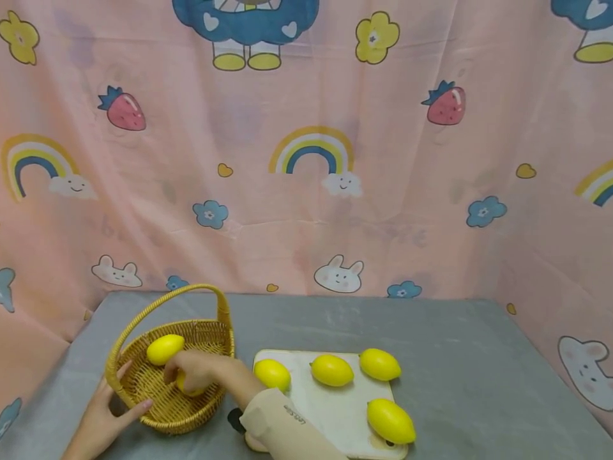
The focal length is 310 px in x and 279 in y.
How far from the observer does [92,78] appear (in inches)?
19.75

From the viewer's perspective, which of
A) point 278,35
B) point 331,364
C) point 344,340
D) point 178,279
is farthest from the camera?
point 178,279

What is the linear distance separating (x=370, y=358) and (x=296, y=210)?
0.37 meters

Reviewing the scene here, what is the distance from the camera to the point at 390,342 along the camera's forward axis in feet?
2.30

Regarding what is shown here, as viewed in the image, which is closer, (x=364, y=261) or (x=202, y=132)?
(x=202, y=132)

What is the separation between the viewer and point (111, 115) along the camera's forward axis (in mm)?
536

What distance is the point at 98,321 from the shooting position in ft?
2.19

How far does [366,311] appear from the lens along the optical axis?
78.4 cm

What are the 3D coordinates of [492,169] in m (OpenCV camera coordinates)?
(0.368, -0.134, 0.681)

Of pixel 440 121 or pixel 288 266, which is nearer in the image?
pixel 440 121

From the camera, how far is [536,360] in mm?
697

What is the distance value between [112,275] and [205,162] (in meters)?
0.42

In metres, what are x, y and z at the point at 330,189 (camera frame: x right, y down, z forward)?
(0.049, -0.097, 0.689)

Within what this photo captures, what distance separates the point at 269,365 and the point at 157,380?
0.721ft

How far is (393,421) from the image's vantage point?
1.695 feet

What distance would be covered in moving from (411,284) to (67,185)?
2.742ft

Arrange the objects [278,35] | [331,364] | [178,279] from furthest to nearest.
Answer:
[178,279] → [331,364] → [278,35]

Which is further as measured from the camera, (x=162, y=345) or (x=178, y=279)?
(x=178, y=279)

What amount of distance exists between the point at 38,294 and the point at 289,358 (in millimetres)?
505

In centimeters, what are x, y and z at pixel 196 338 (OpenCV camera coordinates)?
(-23.6, 25.9, 63.6)

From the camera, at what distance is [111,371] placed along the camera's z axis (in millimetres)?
398

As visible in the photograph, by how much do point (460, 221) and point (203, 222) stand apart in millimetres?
577

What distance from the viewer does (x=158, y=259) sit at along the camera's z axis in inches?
28.39
